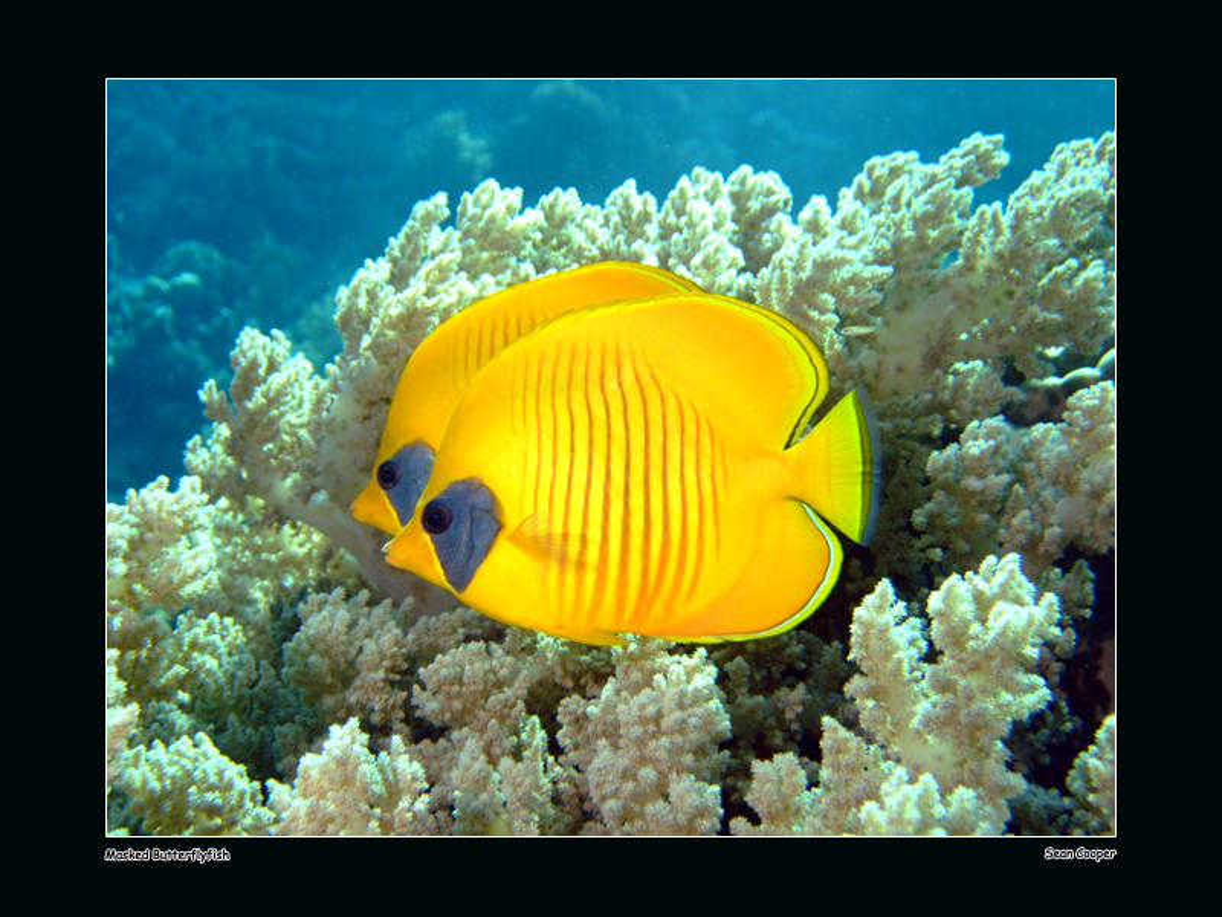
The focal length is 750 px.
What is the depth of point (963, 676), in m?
0.389
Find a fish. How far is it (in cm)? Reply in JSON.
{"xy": [648, 477], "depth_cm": 29.6}
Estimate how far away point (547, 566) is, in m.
0.294
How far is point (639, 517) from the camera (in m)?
0.295
